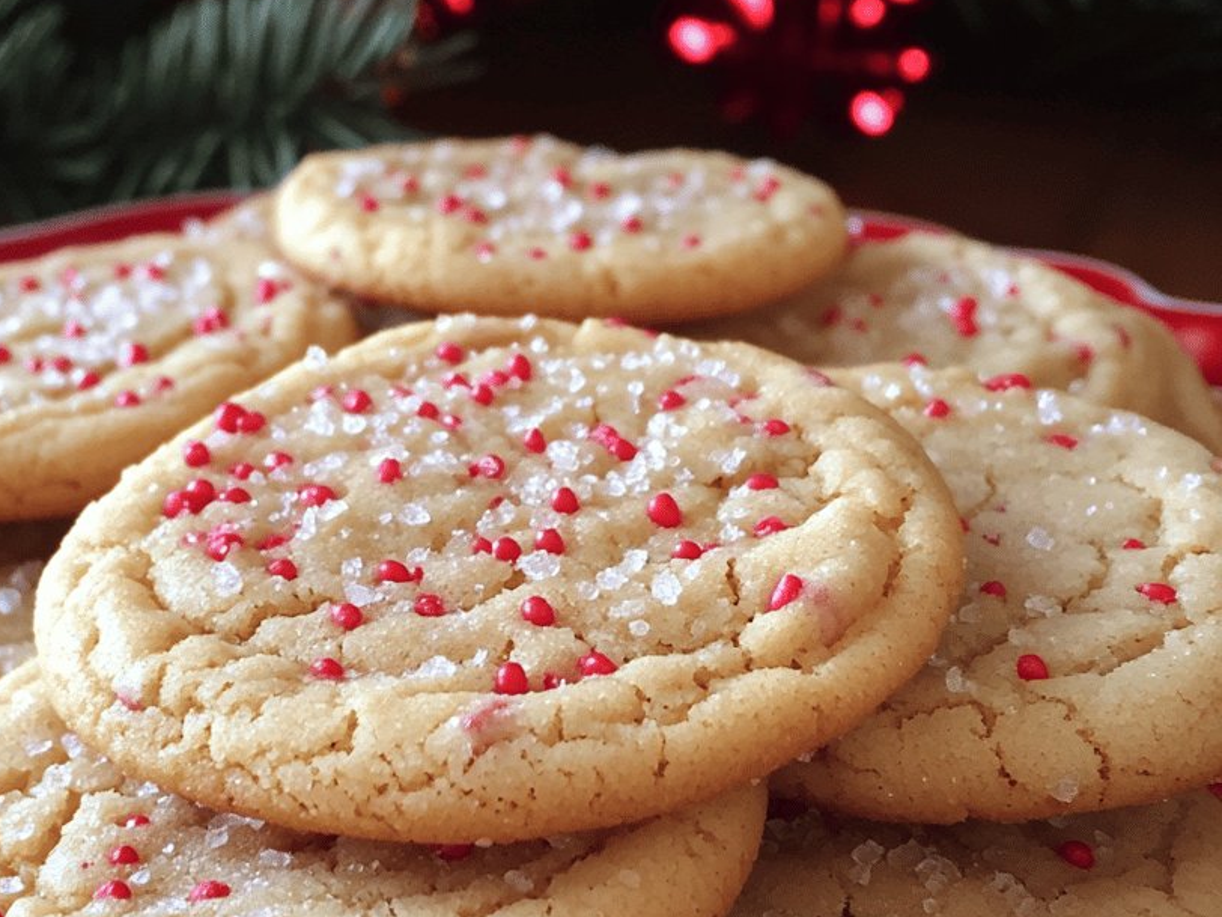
quick q: the cookie near (500, 581) farther from cam than point (137, 325)? Write 1 for yes and 0 for no.
0
Which is farther out, point (1218, 208) or point (1215, 598)?
Point (1218, 208), by depth.
How far away does point (858, 571) sit from the point where this was shot, in cm?
25.1 centimeters or so.
Calculate the distance from point (858, 571) to the cookie near (500, 581). Give it in cm.
Somewhere around 3.3 centimeters.
